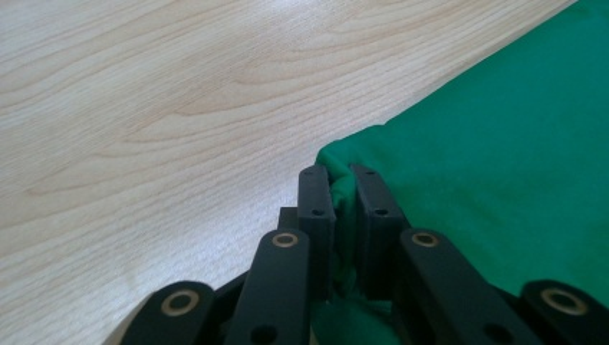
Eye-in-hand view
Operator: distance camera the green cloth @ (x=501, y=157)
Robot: 11.7 centimeters
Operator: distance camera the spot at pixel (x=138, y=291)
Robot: 11.1 centimeters
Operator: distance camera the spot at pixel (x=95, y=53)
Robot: 14.3 centimeters
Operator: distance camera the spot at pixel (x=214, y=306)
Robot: 6.1 centimeters
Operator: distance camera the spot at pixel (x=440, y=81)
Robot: 14.5 centimeters
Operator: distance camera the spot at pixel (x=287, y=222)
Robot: 8.8 centimeters
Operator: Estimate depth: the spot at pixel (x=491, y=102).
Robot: 13.3 centimeters
